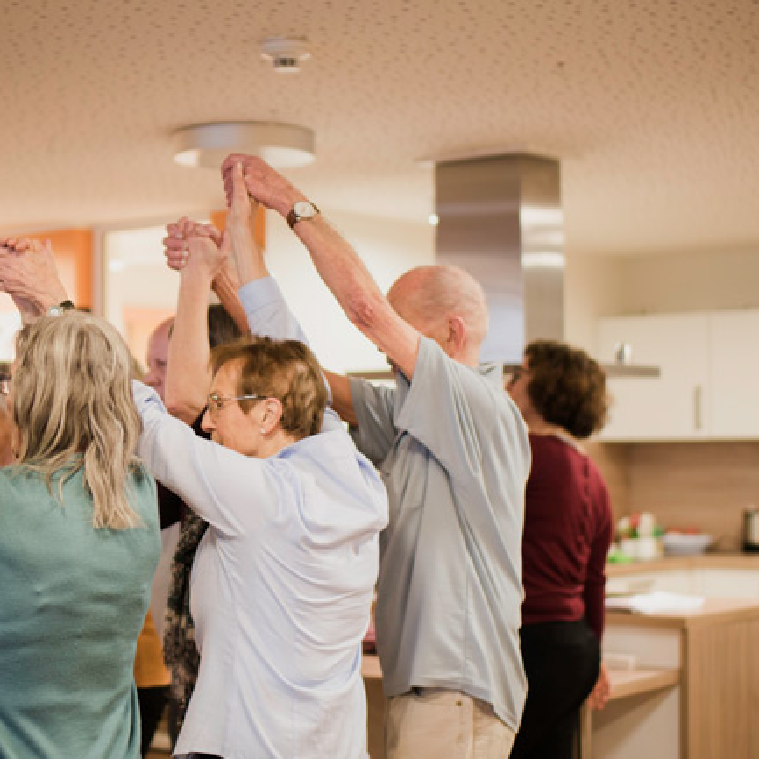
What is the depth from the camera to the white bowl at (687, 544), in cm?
723.4
